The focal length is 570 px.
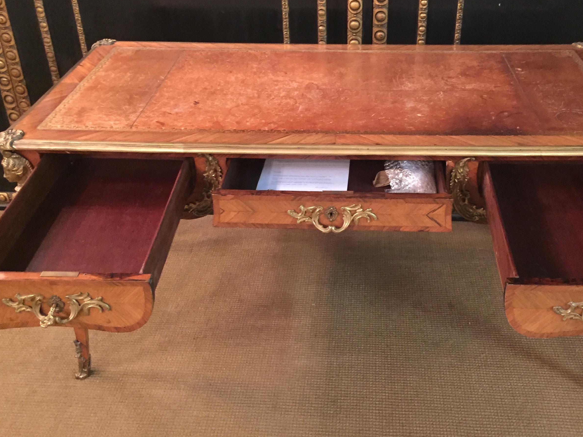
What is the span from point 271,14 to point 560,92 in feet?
2.78

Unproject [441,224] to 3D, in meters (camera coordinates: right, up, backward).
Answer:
(0.32, -0.01, -1.17)

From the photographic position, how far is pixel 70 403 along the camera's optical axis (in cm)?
145

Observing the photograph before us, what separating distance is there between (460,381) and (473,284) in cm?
38

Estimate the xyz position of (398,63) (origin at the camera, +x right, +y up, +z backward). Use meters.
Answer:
(0.29, 0.42, -1.49)

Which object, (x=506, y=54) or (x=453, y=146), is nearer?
(x=453, y=146)

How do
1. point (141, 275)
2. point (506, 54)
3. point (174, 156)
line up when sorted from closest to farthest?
point (141, 275)
point (174, 156)
point (506, 54)

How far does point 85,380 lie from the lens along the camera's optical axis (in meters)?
1.51

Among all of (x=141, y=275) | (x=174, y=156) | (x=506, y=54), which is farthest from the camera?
(x=506, y=54)

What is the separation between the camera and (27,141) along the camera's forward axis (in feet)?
3.98

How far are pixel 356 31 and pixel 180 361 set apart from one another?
107cm

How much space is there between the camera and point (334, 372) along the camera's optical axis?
148 cm

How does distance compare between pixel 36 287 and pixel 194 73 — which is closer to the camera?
pixel 36 287

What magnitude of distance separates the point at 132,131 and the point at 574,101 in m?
0.99

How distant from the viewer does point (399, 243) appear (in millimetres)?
1890

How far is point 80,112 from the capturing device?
131 cm

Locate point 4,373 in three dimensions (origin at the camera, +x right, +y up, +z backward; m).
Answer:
(-0.74, -0.40, -1.54)

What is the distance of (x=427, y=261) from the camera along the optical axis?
1.81 m

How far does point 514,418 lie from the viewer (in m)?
1.33

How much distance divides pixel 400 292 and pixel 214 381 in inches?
23.8

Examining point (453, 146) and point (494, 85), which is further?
point (494, 85)

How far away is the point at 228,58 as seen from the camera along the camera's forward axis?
1.54m

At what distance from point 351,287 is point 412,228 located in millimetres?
578
